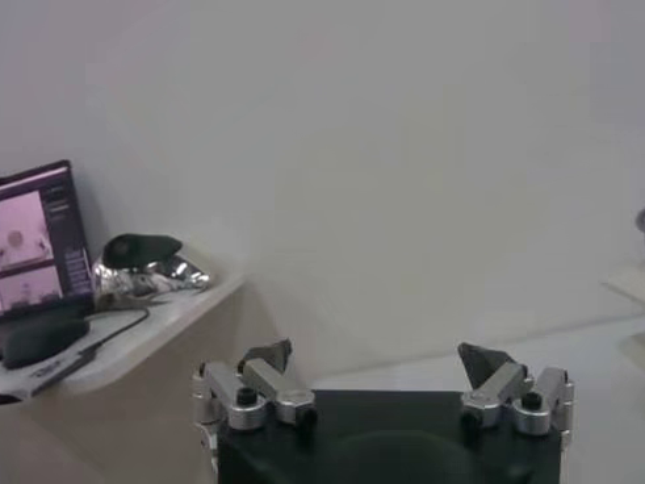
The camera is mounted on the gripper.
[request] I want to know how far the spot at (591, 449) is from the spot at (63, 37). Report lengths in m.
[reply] 0.934 meters
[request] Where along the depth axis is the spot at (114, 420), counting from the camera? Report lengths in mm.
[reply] 867 millimeters
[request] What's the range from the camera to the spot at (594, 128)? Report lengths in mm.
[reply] 595 millimeters
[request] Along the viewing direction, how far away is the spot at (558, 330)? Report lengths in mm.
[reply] 652 millimeters
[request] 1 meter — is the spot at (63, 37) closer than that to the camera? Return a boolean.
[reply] true
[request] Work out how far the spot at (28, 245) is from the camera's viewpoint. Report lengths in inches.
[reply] 30.5 inches
